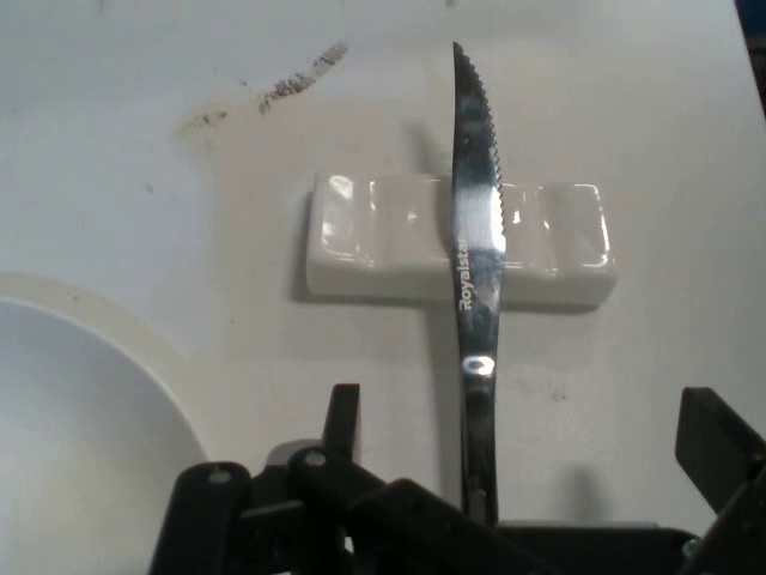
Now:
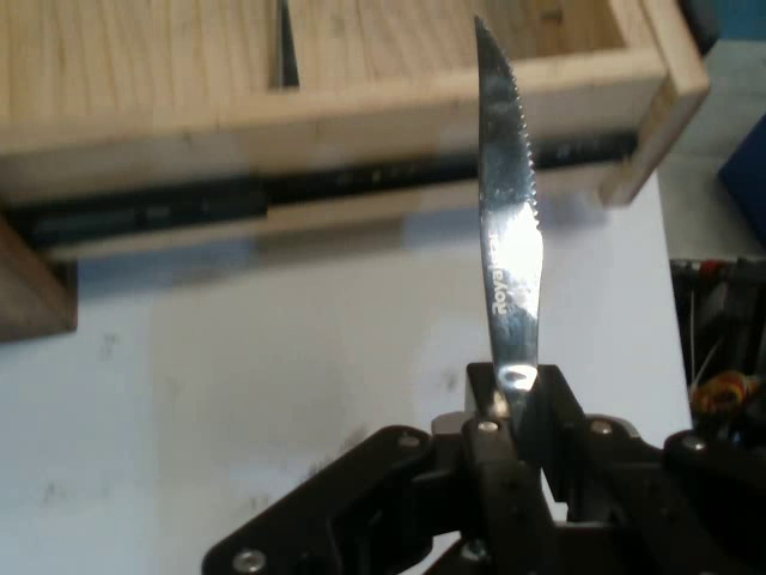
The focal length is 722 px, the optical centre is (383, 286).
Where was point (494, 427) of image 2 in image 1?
on the gripper
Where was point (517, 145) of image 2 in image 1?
moved
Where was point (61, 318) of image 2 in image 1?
out of view
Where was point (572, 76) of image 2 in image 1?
out of view
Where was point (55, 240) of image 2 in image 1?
out of view
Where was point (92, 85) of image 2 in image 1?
out of view
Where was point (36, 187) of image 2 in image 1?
out of view
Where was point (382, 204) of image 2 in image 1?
out of view
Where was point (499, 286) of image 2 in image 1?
moved
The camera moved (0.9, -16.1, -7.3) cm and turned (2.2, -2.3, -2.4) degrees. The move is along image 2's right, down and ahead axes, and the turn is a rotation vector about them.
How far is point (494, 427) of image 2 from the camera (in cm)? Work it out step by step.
Match in image 1: it moves with the camera, so can't triangulate
Depth by eye ≈ 13.9 cm
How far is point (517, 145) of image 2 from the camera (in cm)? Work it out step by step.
Match in image 1: it moved, so can't triangulate
Depth by eye ≈ 18.6 cm
